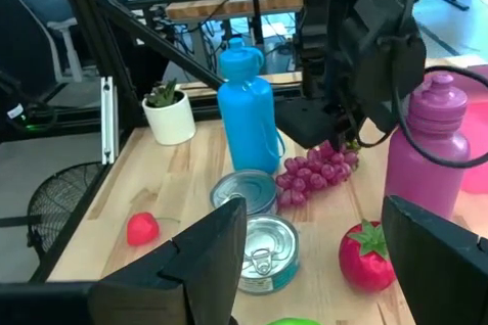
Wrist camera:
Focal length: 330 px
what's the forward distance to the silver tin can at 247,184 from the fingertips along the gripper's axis In the pointing direction, the distance still to close between the jaws and the silver tin can at 247,184 is 303 millimeters.
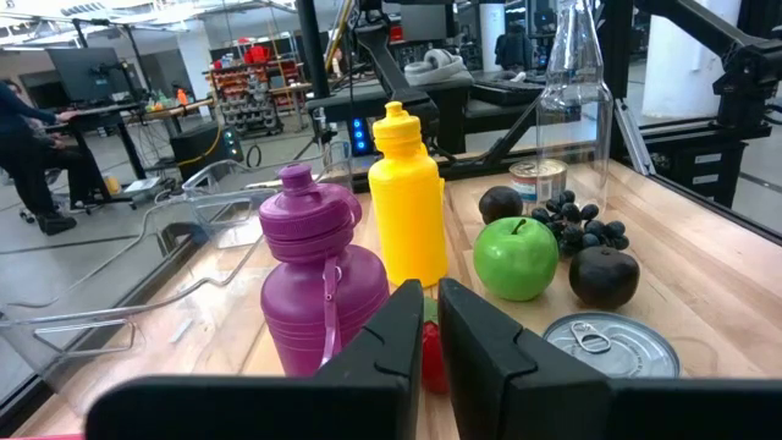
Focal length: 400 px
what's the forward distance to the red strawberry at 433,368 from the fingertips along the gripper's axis In the pointing direction, the distance still to close between the jaws and the red strawberry at 433,368 is 138 millimeters.
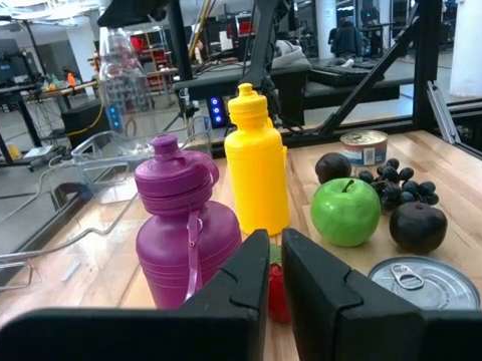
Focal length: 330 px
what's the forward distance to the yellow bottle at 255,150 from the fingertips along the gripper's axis In the pointing direction, the distance still to close between the jaws and the yellow bottle at 255,150 is 280 millimeters.
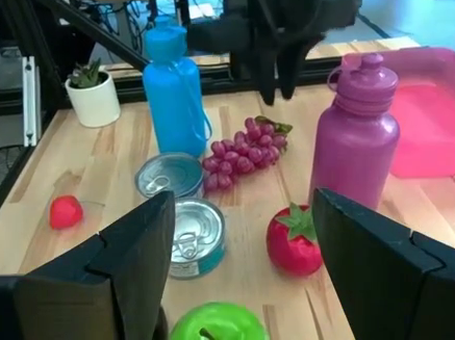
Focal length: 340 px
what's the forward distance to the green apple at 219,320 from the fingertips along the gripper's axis In the pointing direction, the distance still to close between the jaws and the green apple at 219,320 is 87 millimeters.
